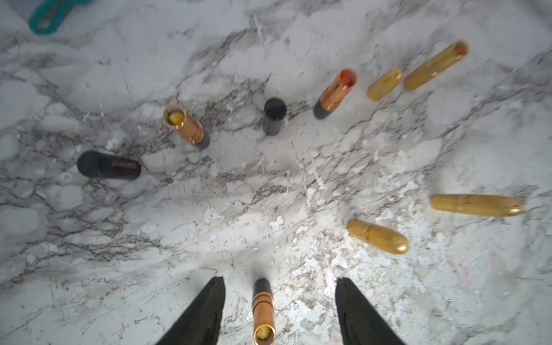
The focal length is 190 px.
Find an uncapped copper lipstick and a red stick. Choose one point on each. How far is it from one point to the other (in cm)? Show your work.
Uncapped copper lipstick: pixel (263, 310), depth ≈ 15.2 cm
Red stick: pixel (334, 92), depth ≈ 16.4 cm
Gap in the image plane ≈ 17.6 cm
Depth gap = 16.4 - 15.2 = 1.2 cm
Distance = √(gap in the image plane² + depth gap²) = √(17.6² + 1.2²) = 17.6 cm
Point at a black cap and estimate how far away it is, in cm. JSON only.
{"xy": [274, 116], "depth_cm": 16.3}
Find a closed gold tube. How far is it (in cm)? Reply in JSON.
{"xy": [476, 204], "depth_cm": 18.0}
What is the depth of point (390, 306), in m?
0.21
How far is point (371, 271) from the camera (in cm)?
21.3
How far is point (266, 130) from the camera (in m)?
0.20
